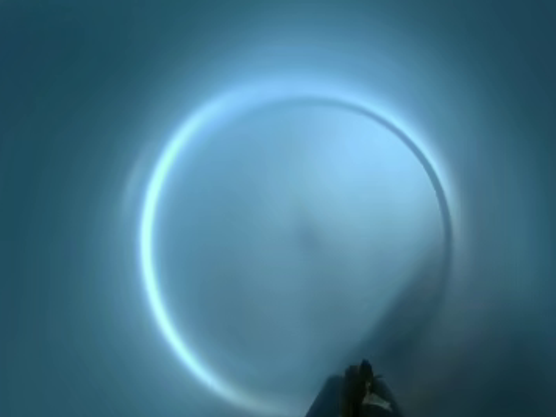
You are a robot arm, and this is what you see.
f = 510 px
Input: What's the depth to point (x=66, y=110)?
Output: around 14.9 cm
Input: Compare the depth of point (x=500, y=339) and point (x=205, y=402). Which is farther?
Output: point (x=205, y=402)
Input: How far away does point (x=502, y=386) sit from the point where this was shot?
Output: around 13.7 cm
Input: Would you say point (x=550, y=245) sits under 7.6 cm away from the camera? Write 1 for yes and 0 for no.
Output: 0
